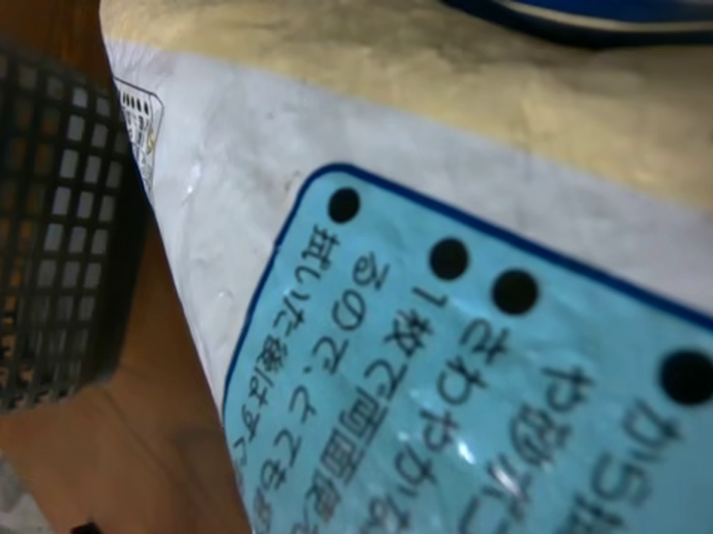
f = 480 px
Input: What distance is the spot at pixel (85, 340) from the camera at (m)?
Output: 0.520 metres
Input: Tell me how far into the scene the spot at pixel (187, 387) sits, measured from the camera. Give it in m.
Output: 0.469 metres
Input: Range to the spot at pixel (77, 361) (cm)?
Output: 51.9 centimetres
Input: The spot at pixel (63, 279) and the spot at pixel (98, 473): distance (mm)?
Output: 248 millimetres
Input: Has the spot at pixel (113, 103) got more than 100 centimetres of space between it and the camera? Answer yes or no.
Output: No
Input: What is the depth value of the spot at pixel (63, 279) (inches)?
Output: 18.9 inches
